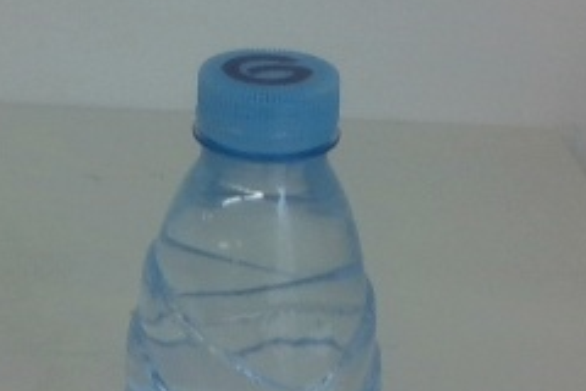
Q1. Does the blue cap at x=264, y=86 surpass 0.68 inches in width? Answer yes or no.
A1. yes

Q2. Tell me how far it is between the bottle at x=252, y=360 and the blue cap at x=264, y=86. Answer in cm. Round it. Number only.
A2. 6

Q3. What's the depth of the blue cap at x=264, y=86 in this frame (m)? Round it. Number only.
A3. 0.23

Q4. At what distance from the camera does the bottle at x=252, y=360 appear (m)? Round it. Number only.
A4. 0.24

